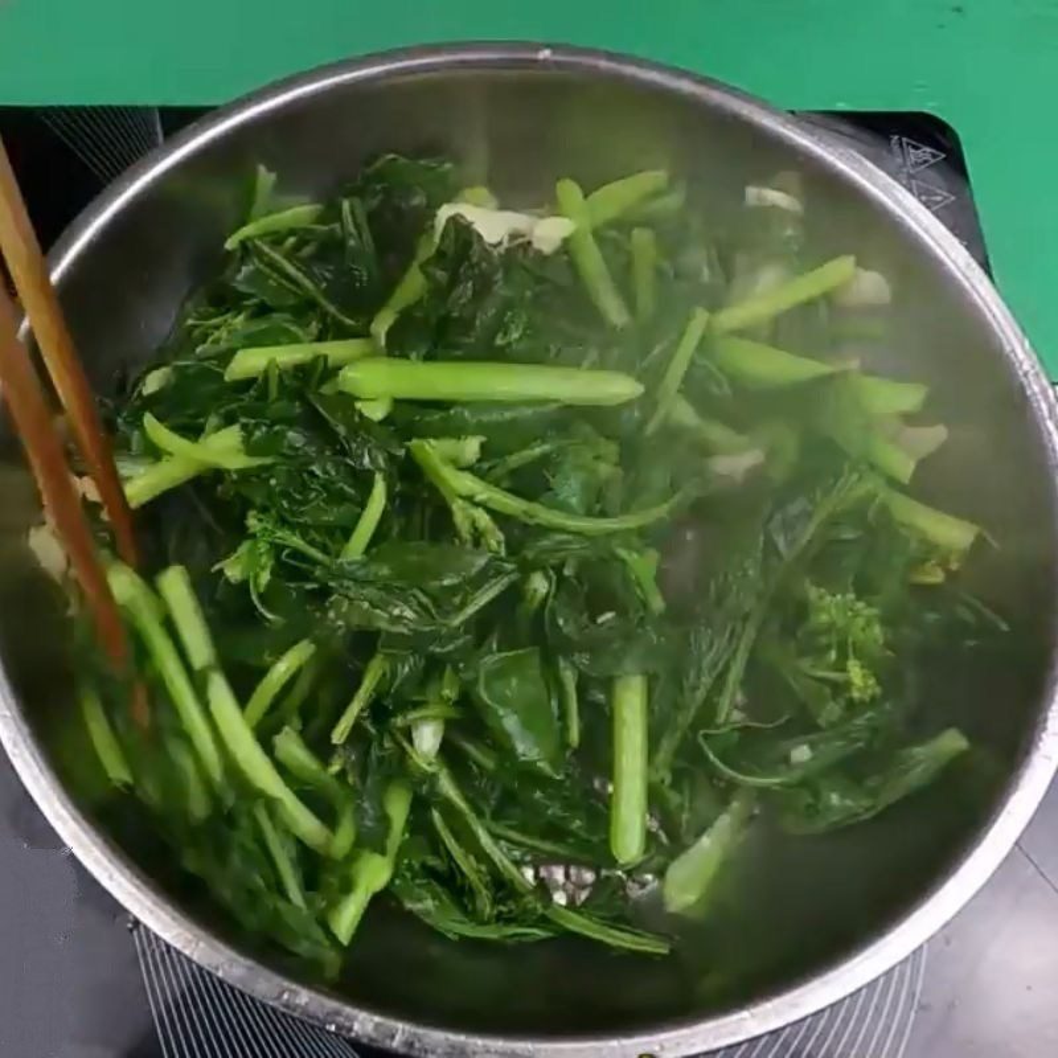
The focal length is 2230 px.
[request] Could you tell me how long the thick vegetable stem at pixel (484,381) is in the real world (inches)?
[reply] 3.3 inches
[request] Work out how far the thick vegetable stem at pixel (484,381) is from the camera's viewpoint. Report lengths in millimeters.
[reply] 613 millimeters
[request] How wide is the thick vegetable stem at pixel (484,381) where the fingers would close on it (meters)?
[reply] 0.010 meters
